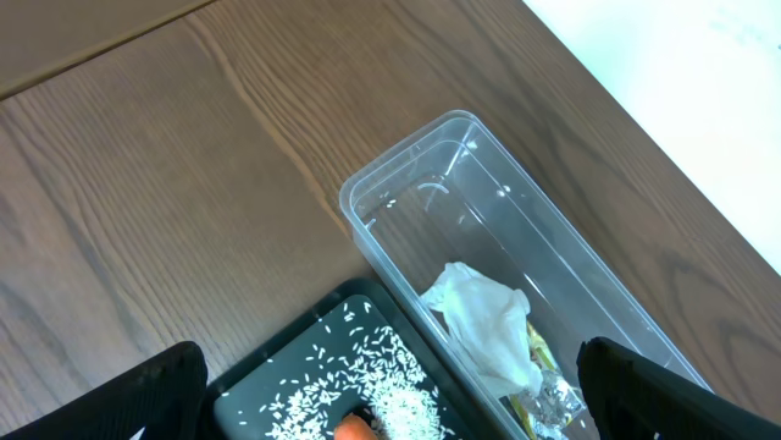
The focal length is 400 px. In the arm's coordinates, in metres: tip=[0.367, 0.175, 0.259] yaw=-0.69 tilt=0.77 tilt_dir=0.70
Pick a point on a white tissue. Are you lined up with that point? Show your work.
White tissue: at (483, 307)
Spot straight below the gripper: (339, 346)
Gap right in the picture ≈ 0.126 m
Gap up in the picture ≈ 0.034 m
Picture right, in the arm's axes = (cos(yaw), sin(yaw)) = (cos(-0.69), sin(-0.69)) = (0.771, -0.637)
Picture up, in the arm's axes = (-sin(yaw), cos(yaw)) = (0.637, 0.771)
Move = gap right * picture right + gap up * picture up = 0.126 * (0.771, -0.637) + 0.034 * (0.637, 0.771) = (0.119, -0.054) m
Target = tip + move = (0.367, 0.175) + (0.119, -0.054) = (0.486, 0.121) m
Length of the move = sqrt(0.119^2 + (-0.054)^2) = 0.131 m
Lined up (within 0.02 m)? 0.131 >= 0.02, so no
